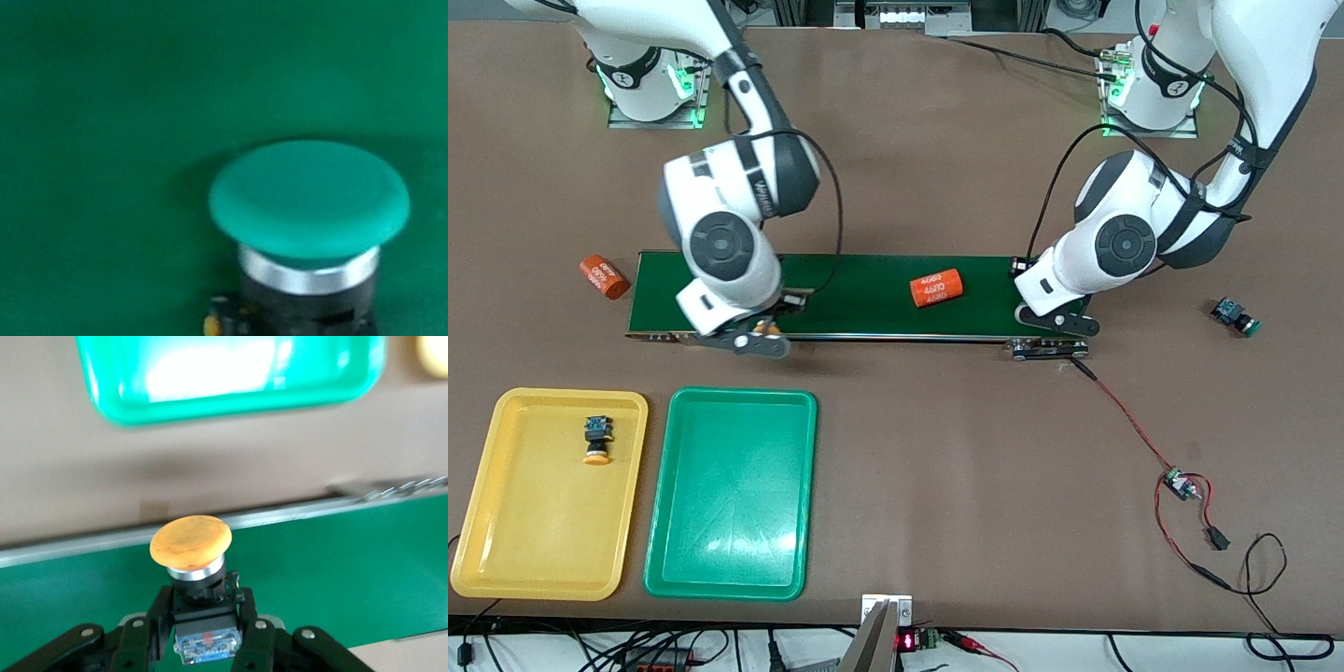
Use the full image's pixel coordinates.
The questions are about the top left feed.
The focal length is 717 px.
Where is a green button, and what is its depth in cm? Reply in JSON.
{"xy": [310, 194], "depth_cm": 14.7}
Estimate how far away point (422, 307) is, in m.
0.17
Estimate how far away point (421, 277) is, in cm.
17.1
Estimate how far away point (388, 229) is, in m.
0.15
